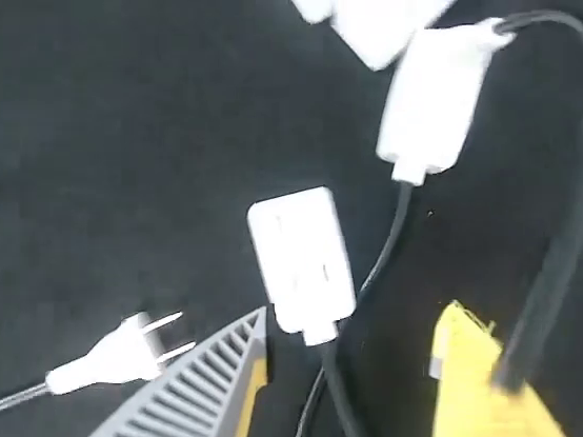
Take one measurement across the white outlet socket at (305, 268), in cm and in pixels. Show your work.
Real size ≈ 3.6 cm
Opposite edges: (262, 279), (347, 258)
Size in the image = √((347 − 262)² + (279 − 258)²) = 88 px
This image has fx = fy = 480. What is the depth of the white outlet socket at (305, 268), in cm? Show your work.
Depth = focal length × real size / size in the image = 480 × 3.6 / 88 = 19.6 cm
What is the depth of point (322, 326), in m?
0.192
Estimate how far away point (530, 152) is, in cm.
21.1
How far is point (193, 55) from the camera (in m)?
0.199
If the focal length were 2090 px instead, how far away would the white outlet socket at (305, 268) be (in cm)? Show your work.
Depth = focal length × real size / size in the image = 2090 × 3.6 / 88 = 85.5 cm
